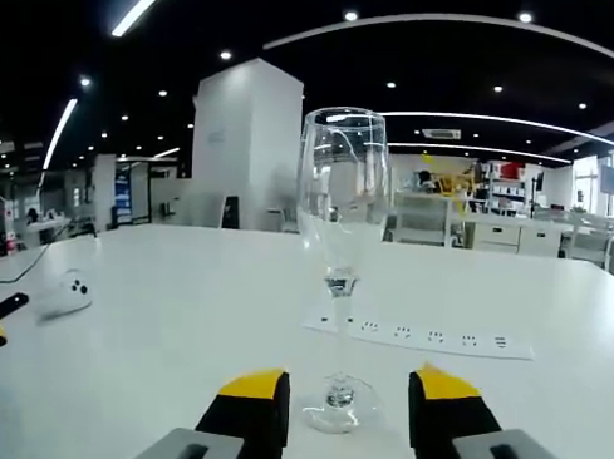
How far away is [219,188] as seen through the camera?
2.805 metres

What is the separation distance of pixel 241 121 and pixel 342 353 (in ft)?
8.994

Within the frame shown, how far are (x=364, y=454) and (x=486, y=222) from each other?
7.544 feet

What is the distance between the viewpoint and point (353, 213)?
149mm

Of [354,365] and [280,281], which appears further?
[280,281]

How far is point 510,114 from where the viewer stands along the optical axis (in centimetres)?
337.2

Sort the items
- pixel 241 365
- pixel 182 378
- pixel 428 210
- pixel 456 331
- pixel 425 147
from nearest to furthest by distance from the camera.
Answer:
pixel 182 378 → pixel 241 365 → pixel 456 331 → pixel 428 210 → pixel 425 147

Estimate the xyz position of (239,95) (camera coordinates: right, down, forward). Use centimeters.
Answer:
(-77.2, -143.8, 255.5)

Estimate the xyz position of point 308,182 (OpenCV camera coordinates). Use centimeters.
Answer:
(0.0, -2.7, 14.9)

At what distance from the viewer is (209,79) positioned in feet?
8.815

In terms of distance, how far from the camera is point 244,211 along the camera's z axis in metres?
2.727

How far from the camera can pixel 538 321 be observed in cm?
27.7

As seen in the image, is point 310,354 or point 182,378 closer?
point 182,378

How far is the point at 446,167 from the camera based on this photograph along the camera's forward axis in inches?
191.51

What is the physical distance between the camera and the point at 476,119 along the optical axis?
13.661 feet

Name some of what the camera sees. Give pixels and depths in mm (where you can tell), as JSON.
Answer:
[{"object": "clear stemmed glass", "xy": [343, 256]}, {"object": "white game controller", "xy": [67, 294]}, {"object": "white flat power strip", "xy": [417, 336], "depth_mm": 302}, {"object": "white glossy table", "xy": [167, 353], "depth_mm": 272}]

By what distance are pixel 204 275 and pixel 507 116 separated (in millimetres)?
5237

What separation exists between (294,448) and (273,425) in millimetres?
132
